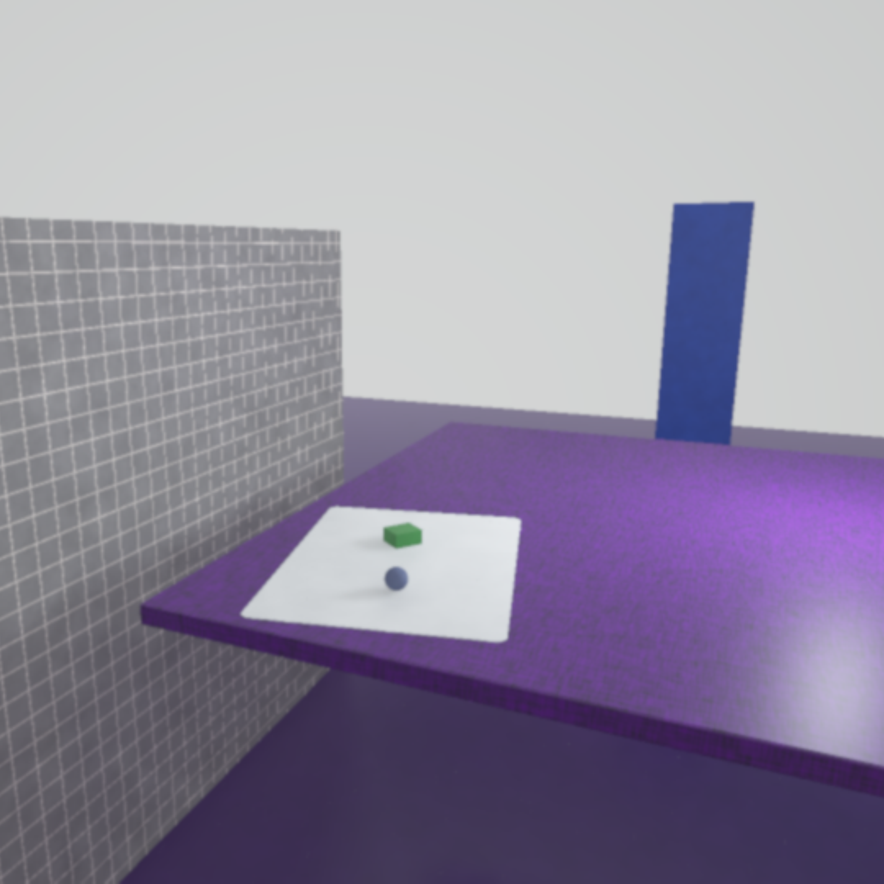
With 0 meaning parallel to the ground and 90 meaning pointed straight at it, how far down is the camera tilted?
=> about 13 degrees
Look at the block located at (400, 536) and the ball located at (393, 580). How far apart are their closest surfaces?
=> about 12.4 cm
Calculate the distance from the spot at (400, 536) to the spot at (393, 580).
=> about 15.7 cm
